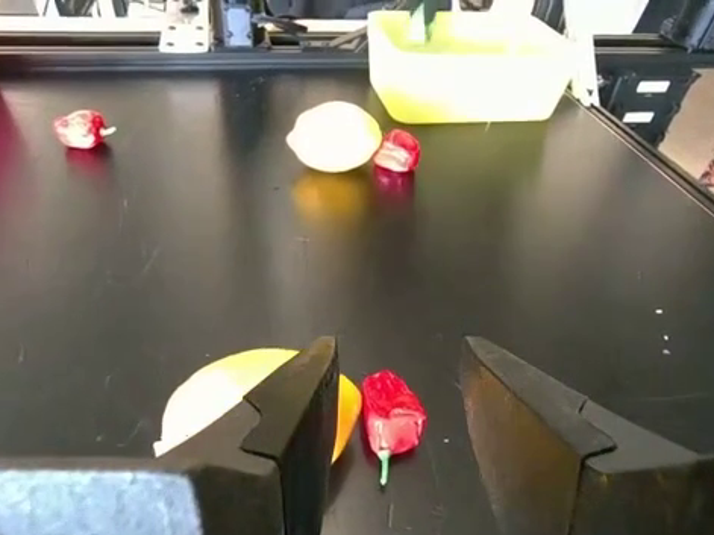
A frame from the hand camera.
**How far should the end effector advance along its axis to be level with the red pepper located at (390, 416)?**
Estimated 8.2 centimeters.

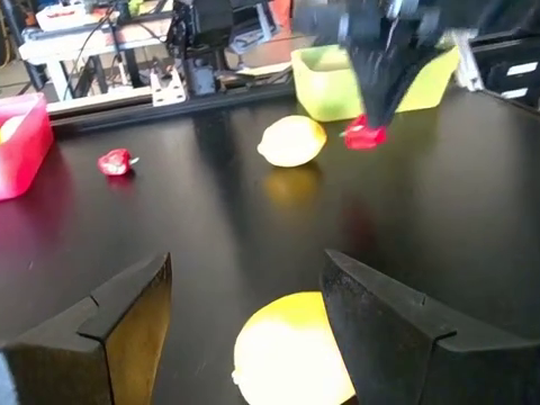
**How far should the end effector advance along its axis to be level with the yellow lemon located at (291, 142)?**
Estimated 27.9 centimeters.

